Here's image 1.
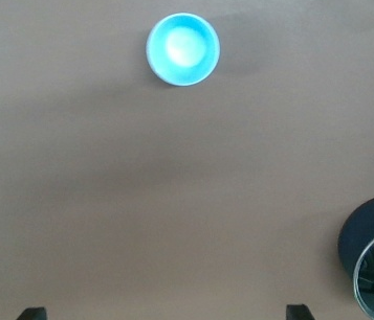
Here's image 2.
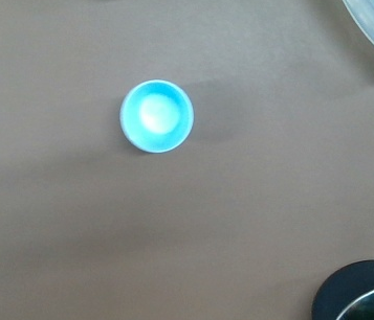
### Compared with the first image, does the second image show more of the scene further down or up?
up

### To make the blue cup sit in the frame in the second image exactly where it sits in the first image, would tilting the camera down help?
yes

